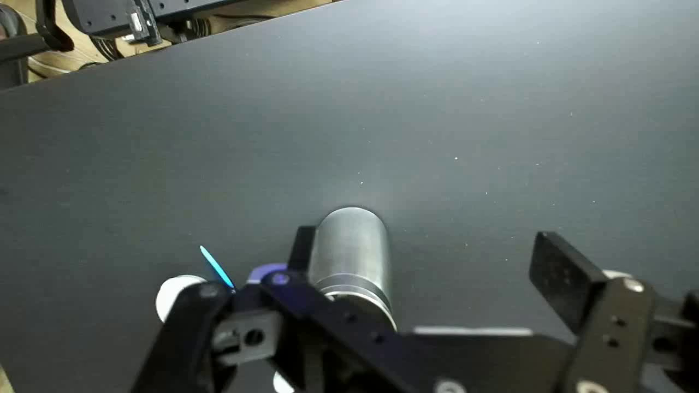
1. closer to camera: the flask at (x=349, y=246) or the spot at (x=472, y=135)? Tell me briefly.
The flask at (x=349, y=246).
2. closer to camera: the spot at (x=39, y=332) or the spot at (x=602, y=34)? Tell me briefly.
The spot at (x=602, y=34).
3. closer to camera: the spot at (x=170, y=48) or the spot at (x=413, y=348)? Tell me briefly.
The spot at (x=413, y=348).
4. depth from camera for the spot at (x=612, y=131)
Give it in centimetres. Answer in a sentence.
The camera is 48.3 cm from the spot at (x=612, y=131).
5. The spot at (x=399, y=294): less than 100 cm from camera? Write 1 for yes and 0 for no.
1
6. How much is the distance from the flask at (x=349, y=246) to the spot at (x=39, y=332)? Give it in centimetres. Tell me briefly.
About 49.8 cm apart.
